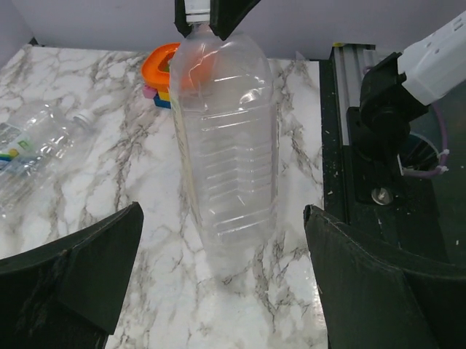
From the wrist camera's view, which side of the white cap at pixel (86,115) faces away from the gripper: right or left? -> left
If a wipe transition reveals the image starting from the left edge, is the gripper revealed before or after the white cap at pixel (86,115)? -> after
